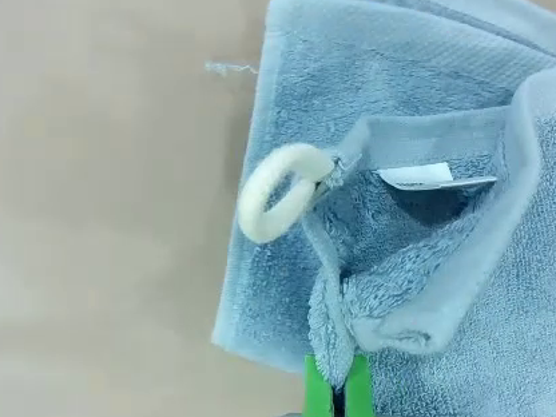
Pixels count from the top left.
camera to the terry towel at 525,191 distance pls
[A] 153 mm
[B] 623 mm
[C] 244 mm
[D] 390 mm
A
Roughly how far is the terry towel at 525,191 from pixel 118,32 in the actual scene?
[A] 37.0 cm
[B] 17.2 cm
B
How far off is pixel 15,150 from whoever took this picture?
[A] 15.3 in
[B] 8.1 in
B
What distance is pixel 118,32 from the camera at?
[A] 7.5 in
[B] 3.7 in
A
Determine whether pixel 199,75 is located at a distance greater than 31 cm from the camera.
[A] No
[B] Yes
A
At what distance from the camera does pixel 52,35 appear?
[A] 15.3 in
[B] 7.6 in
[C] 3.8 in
B
